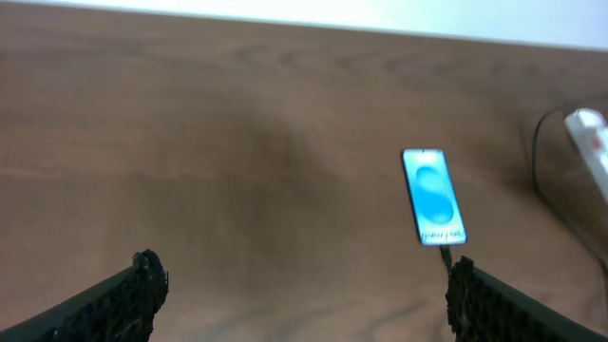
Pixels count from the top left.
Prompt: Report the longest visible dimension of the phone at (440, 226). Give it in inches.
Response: around 6.3in

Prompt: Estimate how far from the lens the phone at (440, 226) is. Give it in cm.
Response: around 46.7cm

